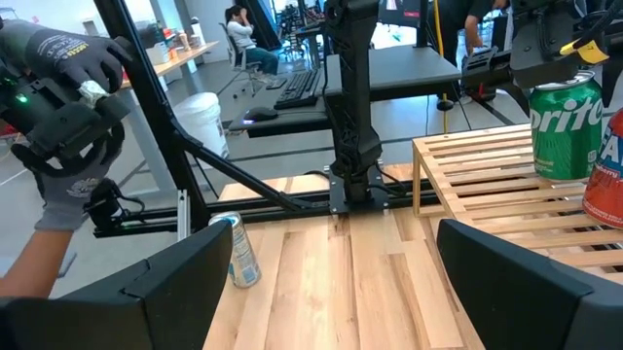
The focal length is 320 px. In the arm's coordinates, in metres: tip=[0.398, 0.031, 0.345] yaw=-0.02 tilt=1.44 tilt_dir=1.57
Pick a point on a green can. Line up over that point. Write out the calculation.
Green can: at (566, 102)
Going straight down, the gripper lands: below the picture
Error right in the picture ≈ 0.259 m
Error up in the picture ≈ 0.245 m
Picture right, in the arm's axes = (cos(yaw), sin(yaw)) = (cos(-0.02), sin(-0.02)) = (1.000, -0.020)
Picture up, in the arm's axes = (-sin(yaw), cos(yaw)) = (0.020, 1.000)
Move = error right × picture right + error up × picture up = 0.259 × (1.000, -0.020) + 0.245 × (0.020, 1.000) = (0.264, 0.240) m
Target = tip + move = (0.398, 0.031) + (0.264, 0.240) = (0.662, 0.271) m
Distance to move = √(0.264² + 0.240²) = 0.357 m
Lined up to begin with (within 0.02 m)? 0.357 ≥ 0.02, so no
